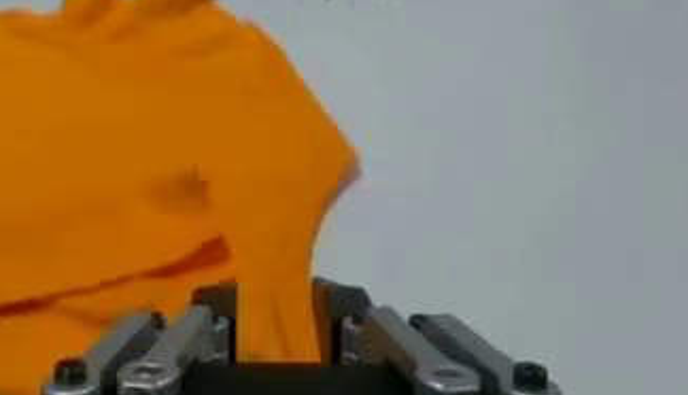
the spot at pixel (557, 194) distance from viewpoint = 38.8 centimeters
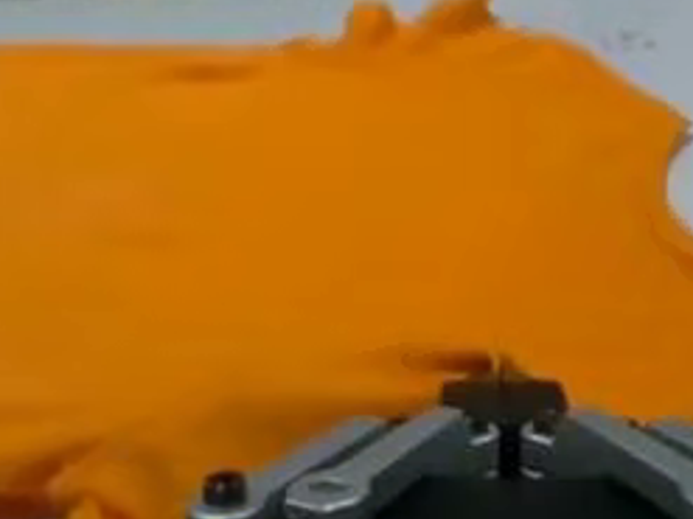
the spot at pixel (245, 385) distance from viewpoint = 33.3 centimeters
